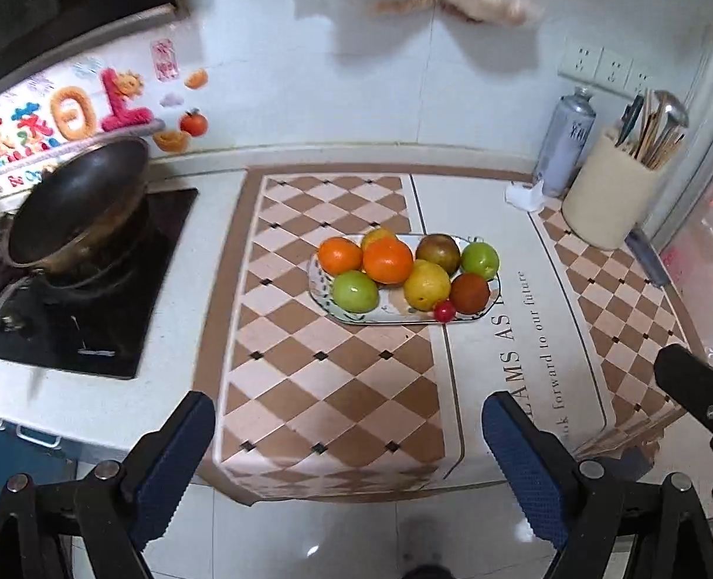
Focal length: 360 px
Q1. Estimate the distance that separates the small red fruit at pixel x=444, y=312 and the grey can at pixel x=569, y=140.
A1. 459mm

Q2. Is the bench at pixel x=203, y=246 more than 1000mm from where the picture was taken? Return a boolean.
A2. false

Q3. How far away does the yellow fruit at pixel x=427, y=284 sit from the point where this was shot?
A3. 445mm

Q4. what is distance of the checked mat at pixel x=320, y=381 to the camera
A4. 432mm

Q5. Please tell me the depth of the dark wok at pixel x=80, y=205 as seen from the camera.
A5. 515mm

